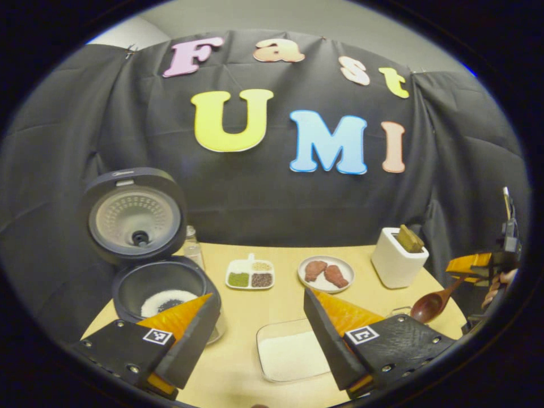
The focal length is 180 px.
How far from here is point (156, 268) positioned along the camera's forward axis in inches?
15.08

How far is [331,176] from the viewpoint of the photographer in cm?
81.3

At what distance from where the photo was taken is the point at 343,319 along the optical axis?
0.09 meters

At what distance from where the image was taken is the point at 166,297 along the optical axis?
37.4 cm

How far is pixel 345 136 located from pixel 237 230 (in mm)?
726

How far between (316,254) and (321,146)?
552 mm

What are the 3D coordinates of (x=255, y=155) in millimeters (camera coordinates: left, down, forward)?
(68, -240, 758)

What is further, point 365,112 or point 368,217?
point 368,217

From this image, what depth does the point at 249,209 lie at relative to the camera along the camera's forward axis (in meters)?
0.81

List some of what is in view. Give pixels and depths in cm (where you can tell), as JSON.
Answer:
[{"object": "light wooden table", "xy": [260, 309], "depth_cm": 45.0}, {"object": "small white divided dish", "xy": [250, 275], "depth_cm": 59.1}, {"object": "cooker", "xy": [147, 283], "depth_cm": 36.0}, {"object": "black cloth wall", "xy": [294, 198], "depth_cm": 82.7}, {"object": "round white plate", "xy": [326, 272], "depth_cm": 60.6}, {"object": "small clear glass bottle", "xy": [190, 247]}]

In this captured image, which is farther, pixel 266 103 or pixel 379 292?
pixel 266 103

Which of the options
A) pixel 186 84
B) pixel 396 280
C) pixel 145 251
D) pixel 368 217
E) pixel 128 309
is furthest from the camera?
pixel 368 217

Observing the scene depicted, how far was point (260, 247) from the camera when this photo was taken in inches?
32.17

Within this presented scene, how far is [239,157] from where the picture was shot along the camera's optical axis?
753 millimetres

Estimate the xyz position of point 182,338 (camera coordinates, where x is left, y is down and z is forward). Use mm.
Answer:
(47, 83, 62)

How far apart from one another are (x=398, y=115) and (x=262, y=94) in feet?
2.51

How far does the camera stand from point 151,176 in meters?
0.28

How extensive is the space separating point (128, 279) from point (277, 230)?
26.50 inches
